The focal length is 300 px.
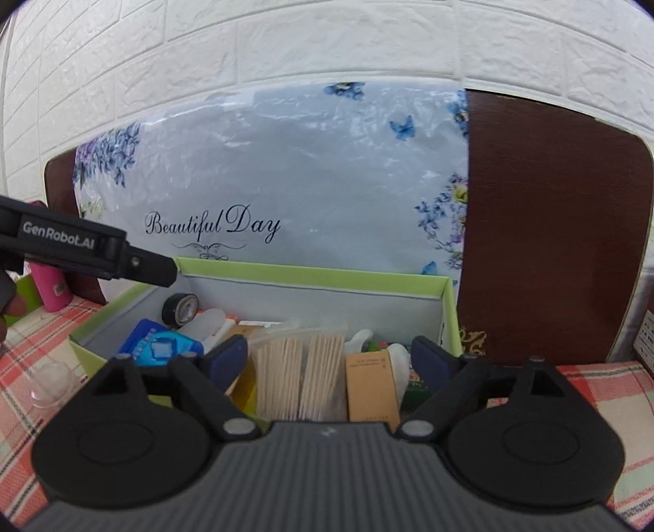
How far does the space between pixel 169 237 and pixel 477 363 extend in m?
0.312

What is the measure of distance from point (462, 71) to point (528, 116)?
0.065 metres

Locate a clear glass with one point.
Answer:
(51,385)

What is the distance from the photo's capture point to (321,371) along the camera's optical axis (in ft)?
0.630

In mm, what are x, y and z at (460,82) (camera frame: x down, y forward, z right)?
(-147, 197, 108)

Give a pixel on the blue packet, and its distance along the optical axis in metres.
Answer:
(160, 348), 0.184 metres

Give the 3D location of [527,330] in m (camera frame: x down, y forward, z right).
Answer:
(0.061, 0.236, 0.188)

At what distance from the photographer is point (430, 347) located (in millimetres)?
112

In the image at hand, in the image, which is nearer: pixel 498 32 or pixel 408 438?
pixel 408 438

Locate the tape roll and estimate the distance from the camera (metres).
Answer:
(179, 308), 0.287 metres

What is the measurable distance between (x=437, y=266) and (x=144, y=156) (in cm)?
31.0

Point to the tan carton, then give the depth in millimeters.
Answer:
[370,388], 180 millimeters

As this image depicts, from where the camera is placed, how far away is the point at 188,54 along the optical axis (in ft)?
0.778

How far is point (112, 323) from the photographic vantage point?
215mm

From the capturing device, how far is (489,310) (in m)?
0.241

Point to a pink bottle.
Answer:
(51, 286)

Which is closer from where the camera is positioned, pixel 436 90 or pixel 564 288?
pixel 436 90

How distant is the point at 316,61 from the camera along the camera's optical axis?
0.219 metres

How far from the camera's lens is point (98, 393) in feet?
0.199

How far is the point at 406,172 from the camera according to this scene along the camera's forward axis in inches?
8.53

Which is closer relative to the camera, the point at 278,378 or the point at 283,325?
the point at 278,378

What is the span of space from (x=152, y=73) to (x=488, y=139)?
1.146 ft
